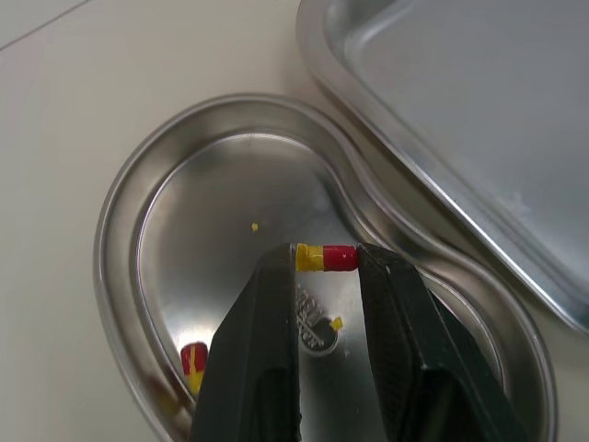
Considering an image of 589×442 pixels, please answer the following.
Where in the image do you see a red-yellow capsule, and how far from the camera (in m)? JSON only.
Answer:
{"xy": [327, 257], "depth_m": 0.098}

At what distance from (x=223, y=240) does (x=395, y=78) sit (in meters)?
0.113

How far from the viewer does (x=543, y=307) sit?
0.421 feet

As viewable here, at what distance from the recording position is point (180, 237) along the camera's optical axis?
155 millimetres

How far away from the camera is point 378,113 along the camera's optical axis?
0.163 meters

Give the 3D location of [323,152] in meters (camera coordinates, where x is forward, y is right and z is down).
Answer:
(0.155, 0.010, -0.028)

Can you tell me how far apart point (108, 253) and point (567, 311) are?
17.4cm

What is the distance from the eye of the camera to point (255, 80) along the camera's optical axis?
17.9 cm

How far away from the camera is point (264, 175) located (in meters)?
0.161

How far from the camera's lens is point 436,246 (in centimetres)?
13.5

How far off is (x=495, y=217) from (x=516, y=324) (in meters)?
0.044

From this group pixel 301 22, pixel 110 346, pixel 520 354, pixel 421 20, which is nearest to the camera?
pixel 520 354

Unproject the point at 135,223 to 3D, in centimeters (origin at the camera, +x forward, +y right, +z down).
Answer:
(14.3, -6.6, 0.2)

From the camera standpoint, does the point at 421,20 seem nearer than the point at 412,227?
No

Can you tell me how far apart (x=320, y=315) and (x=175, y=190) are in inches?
3.16

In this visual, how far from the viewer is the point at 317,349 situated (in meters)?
0.139

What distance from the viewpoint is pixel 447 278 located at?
133 millimetres

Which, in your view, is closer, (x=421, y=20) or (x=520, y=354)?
(x=520, y=354)
